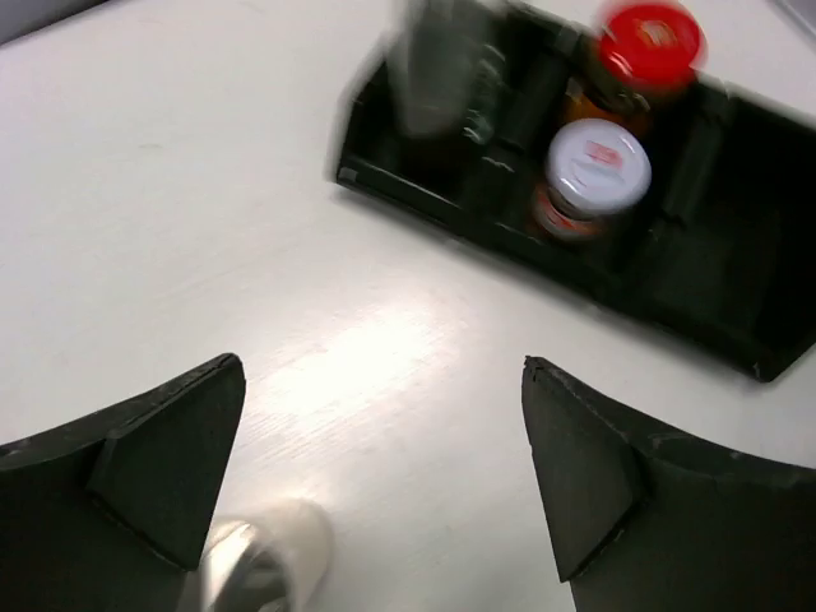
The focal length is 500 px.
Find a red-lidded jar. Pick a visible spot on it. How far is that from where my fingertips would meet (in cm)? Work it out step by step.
Where the fingertips would meet: at (380, 367), depth ≈ 14.9 cm
Red-lidded jar: at (647, 51), depth ≈ 30.4 cm
Ahead = object depth - fingertip depth = 30.4 - 14.9 = 15.5 cm
Right of the fingertips ≈ 15.8 cm
Down from the fingertips ≈ -17.6 cm
Total distance = √(ahead² + right² + down²) = √(15.5² + 15.8² + (-17.6)²) = 28.3 cm
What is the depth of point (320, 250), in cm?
41.3
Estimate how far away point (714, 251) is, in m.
0.414
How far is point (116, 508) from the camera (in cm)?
8.4
